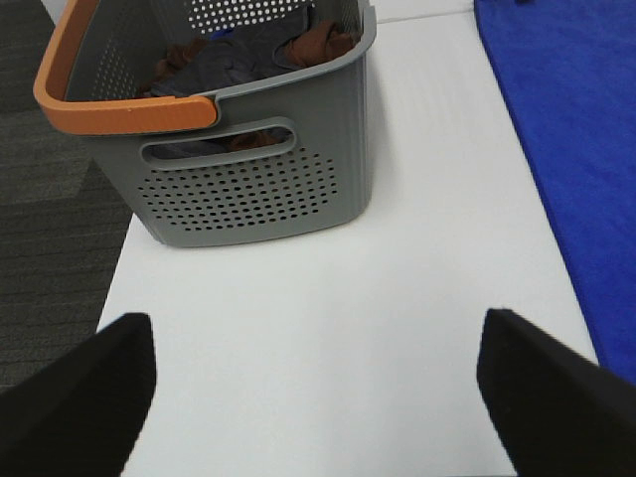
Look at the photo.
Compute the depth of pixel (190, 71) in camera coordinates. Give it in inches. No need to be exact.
~23 inches
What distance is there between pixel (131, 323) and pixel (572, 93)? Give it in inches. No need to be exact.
~23 inches
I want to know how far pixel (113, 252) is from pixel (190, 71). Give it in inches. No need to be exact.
~39 inches
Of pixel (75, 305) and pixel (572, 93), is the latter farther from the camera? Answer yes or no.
No
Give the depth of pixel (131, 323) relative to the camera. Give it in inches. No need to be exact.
~4 inches
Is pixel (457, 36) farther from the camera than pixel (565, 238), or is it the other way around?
Pixel (457, 36)
